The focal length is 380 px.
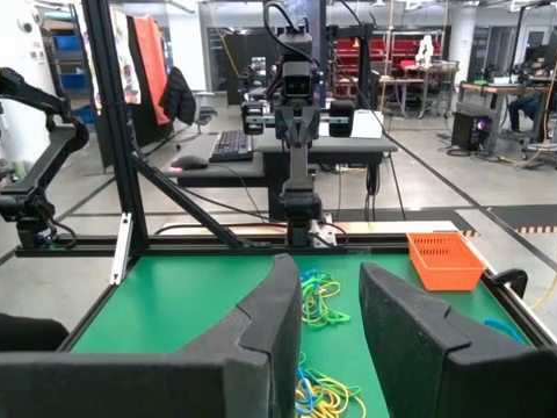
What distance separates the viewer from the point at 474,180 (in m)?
3.65

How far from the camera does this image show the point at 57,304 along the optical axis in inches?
84.88

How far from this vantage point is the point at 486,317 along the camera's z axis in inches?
24.36

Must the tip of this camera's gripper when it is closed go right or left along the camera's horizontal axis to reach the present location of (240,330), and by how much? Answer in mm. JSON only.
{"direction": "left", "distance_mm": 23}

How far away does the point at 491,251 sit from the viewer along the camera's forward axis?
7.828 ft

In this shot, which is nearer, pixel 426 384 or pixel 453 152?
pixel 426 384

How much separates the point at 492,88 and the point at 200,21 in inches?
129.44

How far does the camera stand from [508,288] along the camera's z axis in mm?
670

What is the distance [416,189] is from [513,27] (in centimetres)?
294.5

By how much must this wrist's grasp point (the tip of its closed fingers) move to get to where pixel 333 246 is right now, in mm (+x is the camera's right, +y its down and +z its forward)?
(106, 63, 715)

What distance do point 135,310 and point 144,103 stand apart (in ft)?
13.00

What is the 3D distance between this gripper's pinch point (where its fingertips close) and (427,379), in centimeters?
4.6

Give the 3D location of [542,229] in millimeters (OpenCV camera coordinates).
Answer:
(1940, 149, 2658)

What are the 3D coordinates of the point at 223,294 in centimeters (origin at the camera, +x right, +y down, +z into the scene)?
(-10.1, 15.9, 70.9)

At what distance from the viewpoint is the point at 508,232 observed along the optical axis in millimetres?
2617

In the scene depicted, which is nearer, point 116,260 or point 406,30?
point 116,260

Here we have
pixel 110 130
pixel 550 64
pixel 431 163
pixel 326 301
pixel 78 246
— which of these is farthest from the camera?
pixel 431 163

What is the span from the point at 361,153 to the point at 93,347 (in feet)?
2.99

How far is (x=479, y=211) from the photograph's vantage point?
2.97 m

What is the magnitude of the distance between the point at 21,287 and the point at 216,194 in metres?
1.78

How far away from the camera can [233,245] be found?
32.95 inches

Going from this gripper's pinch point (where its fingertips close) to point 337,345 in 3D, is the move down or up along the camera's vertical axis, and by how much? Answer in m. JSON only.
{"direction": "down", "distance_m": 0.191}

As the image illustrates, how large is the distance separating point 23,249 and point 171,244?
12.82 inches

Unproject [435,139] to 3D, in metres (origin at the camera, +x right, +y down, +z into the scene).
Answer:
(2.170, -0.950, 5.096)

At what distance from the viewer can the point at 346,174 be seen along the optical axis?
3.52m

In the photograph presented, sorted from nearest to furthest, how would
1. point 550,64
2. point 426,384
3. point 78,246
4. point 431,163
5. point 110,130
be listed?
point 426,384 → point 110,130 → point 78,246 → point 550,64 → point 431,163

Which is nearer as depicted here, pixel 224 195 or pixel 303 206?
pixel 303 206
